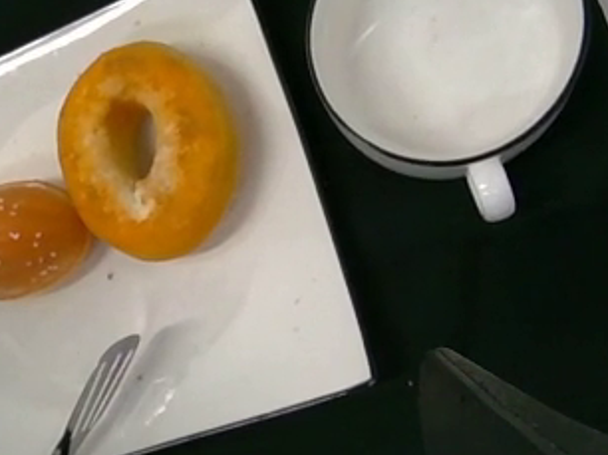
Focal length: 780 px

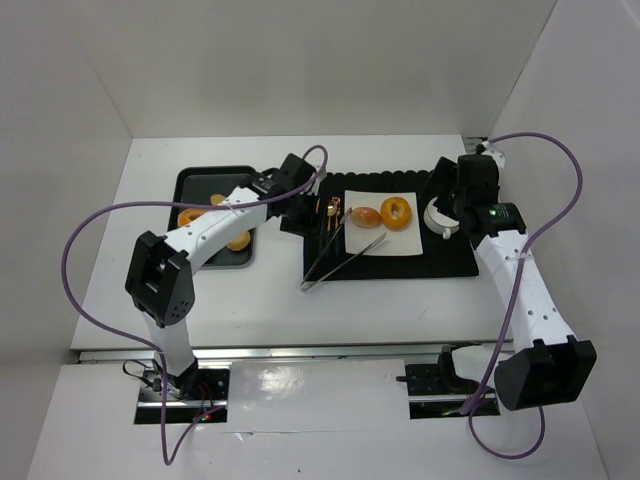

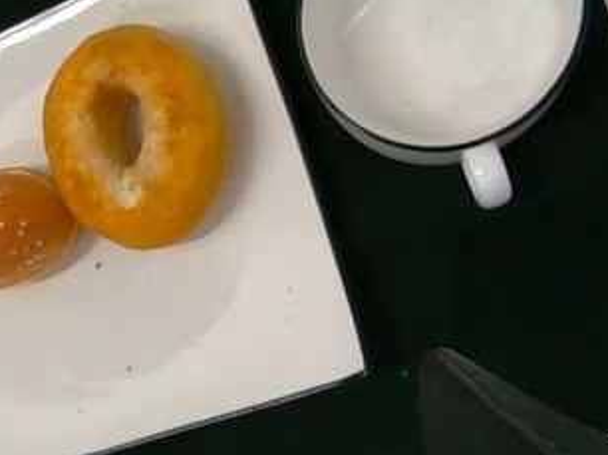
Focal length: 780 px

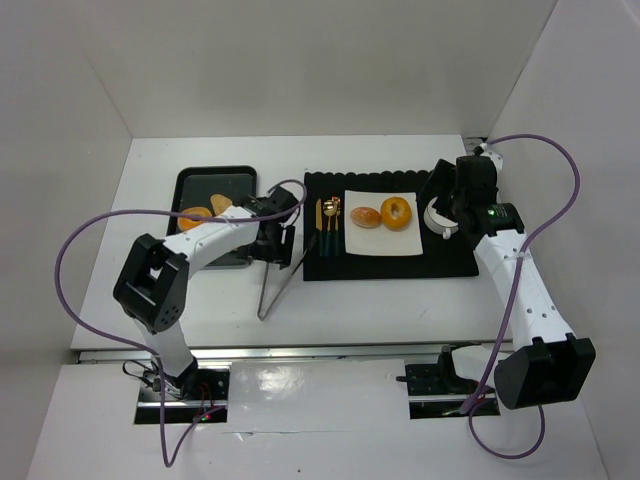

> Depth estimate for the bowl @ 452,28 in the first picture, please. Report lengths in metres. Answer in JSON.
{"result_m": 0.347}
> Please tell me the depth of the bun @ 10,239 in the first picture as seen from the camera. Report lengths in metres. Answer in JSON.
{"result_m": 0.345}
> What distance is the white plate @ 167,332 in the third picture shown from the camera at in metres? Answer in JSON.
{"result_m": 0.361}
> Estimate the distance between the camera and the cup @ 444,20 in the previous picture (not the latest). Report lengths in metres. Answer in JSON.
{"result_m": 0.340}
